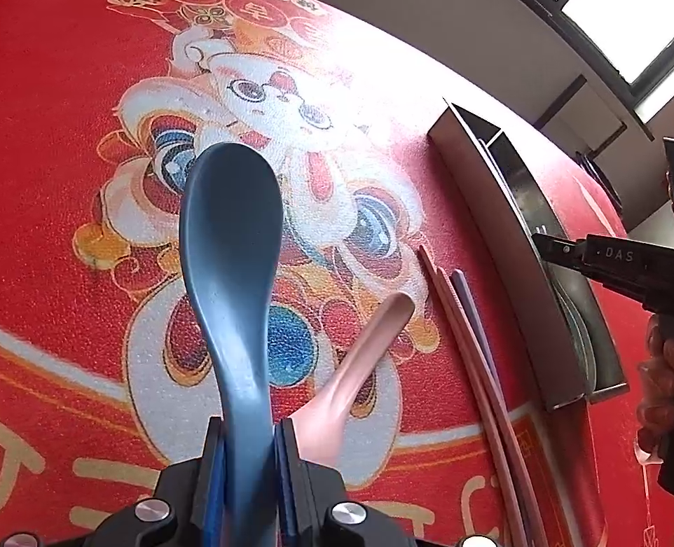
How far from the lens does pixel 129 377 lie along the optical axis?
0.468 ft

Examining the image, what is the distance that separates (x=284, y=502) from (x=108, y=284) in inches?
4.80

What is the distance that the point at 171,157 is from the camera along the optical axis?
0.21m

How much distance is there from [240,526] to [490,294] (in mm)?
249

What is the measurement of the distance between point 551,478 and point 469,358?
107 mm

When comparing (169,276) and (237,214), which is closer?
(237,214)

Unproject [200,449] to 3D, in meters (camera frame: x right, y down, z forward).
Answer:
(-0.048, 0.065, 0.143)

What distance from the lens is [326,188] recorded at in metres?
0.26

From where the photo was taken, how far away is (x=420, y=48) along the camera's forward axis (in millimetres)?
1235

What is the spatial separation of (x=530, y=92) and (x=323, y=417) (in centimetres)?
157.4

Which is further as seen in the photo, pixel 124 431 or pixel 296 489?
pixel 124 431

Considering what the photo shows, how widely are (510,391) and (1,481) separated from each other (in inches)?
10.77

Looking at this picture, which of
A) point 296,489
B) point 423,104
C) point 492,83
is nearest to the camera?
point 296,489

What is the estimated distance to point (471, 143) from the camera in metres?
0.34

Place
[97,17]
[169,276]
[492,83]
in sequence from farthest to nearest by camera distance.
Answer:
[492,83]
[97,17]
[169,276]

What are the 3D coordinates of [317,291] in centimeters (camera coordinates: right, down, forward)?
(-0.9, 0.9, 21.4)

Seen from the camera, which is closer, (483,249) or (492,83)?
(483,249)

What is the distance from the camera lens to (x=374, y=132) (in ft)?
1.11

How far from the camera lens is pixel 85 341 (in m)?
0.14

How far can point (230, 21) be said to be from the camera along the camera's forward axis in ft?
1.13

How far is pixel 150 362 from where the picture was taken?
15.1 cm

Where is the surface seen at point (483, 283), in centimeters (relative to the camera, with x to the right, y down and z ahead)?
(10.7, 0.5, 30.1)

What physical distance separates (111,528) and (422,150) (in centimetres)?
36.2
